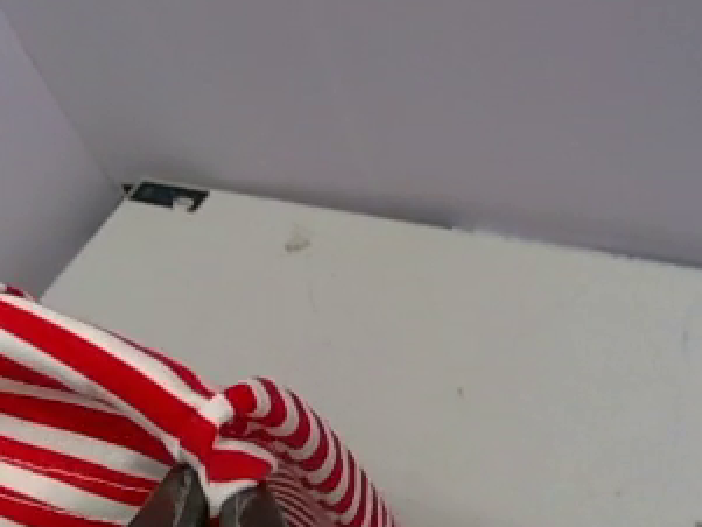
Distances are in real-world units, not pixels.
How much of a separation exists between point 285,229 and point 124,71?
0.777 feet

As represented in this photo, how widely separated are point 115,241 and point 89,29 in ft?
0.766

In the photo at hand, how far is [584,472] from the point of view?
0.666 meters

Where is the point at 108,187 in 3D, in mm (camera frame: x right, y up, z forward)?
(-304, 94, 1140)

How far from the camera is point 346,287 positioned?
87.5 centimetres

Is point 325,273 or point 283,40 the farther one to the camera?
point 325,273

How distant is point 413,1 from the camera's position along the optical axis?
0.728 meters

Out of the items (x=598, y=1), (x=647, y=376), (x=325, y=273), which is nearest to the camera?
(x=598, y=1)

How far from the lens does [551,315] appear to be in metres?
0.778

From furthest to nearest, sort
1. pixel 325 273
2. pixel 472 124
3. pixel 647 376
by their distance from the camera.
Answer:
pixel 325 273, pixel 472 124, pixel 647 376

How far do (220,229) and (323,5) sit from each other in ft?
0.990

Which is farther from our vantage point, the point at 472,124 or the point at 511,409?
the point at 472,124

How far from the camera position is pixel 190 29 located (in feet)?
2.865

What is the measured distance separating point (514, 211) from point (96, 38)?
455 mm

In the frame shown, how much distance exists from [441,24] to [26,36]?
19.63 inches

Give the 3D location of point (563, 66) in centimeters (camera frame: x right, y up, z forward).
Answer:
(15.3, 14.1, 70.8)

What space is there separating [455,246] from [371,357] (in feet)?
0.467

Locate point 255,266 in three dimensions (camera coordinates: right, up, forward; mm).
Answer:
(-98, -5, 933)

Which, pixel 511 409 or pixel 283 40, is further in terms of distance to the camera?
pixel 283 40

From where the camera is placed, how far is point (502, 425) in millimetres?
715

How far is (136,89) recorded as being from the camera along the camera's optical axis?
980 mm

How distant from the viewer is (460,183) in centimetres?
84.8

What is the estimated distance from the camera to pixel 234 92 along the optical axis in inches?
35.86
